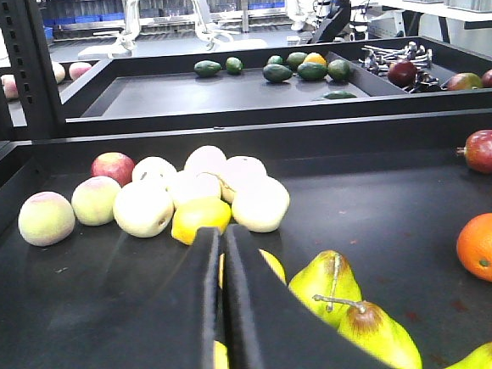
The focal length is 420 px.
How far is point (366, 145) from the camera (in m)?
0.83
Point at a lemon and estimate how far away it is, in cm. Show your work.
Position in the image: (208, 211)
Edges: (172, 228), (229, 207)
Span in the image = √((229 − 172)² + (228 − 207)²) = 61 px
Actual span ≈ 8.6 cm
Depth = focal length × actual span ÷ span in the image = 420 × 8.6 ÷ 61 = 59.2 cm
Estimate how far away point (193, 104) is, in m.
1.21
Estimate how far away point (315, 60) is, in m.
1.39
